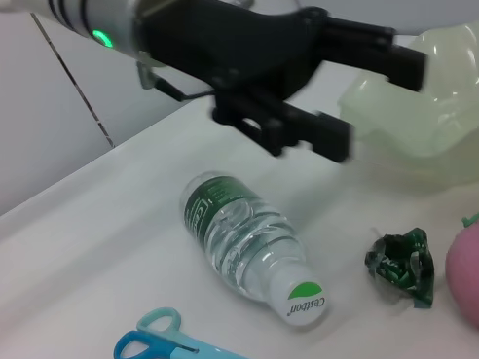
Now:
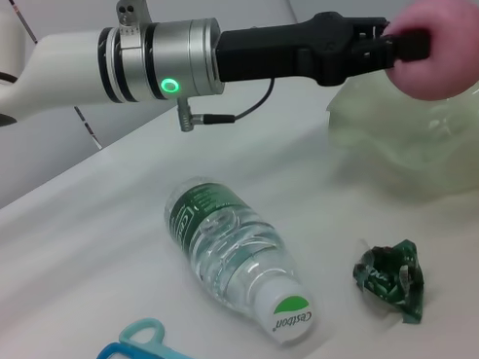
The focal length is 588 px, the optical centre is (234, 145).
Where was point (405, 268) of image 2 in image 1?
[416, 254]
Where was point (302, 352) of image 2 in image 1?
[315, 337]
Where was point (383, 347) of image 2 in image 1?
[394, 331]
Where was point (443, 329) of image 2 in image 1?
[453, 313]
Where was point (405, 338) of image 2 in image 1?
[416, 322]
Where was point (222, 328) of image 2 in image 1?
[237, 315]
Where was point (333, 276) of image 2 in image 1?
[345, 265]
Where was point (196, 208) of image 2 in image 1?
[210, 201]
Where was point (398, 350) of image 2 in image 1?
[409, 334]
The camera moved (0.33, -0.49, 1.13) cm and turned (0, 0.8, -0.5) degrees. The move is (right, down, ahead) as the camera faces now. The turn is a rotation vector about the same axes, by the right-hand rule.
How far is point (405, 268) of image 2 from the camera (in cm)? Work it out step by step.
In image 1: (416, 254)
Lens distortion: small
Corrected for the turn = (416, 254) rotated by (0, -0.8, 0.5) degrees = (406, 255)
Parallax in y = 255 − 268 = -13 px
Pixels from centre = 255 − 145 = 110 px
Depth = (focal length × move down − pixels from centre × move ahead) / parallax = (588 × (-0.49) − 110 × 1.13) / (-13) = (-288.12 − 124.3) / (-13) = -412.42 / (-13) = 31.7 cm
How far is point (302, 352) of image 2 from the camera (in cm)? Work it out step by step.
In image 1: (315, 337)
Lens distortion: small
Corrected for the turn = (315, 337) rotated by (0, -0.8, 0.5) degrees = (305, 337)
Parallax in y = 337 − 352 = -15 px
Pixels from centre = 337 − 145 = 192 px
Depth = (focal length × move down − pixels from centre × move ahead) / parallax = (588 × (-0.49) − 192 × 1.13) / (-15) = (-288.12 − 216.96) / (-15) = -505.08 / (-15) = 33.7 cm
